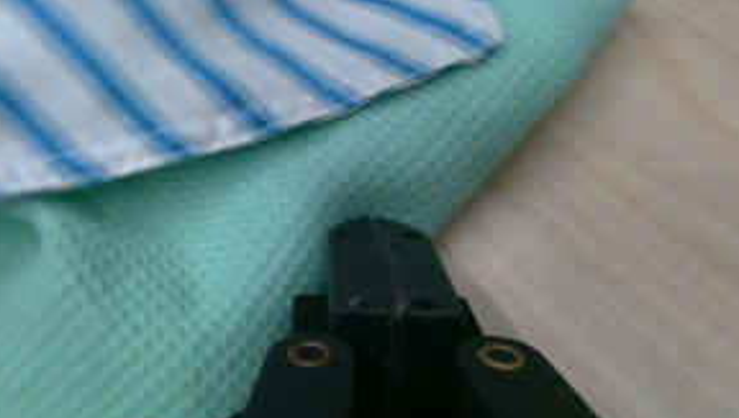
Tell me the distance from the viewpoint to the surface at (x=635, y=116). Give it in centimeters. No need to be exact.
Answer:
about 13 centimetres
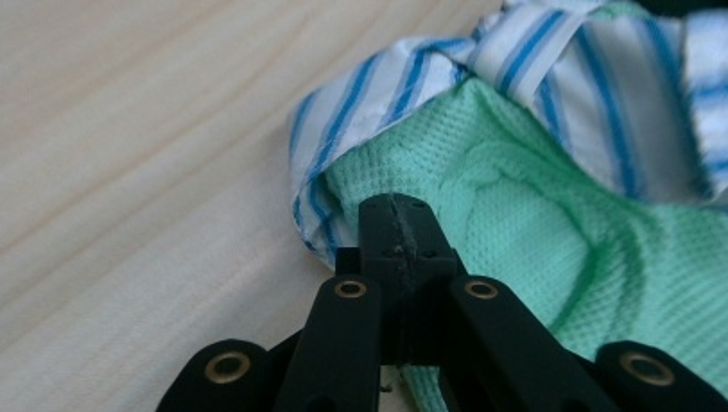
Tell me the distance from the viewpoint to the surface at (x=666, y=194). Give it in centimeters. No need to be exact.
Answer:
about 10 centimetres
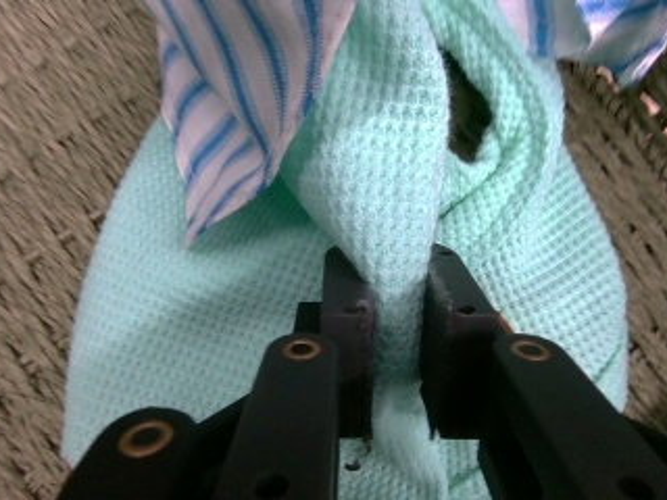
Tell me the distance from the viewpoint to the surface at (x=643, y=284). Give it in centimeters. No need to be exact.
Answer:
about 14 centimetres
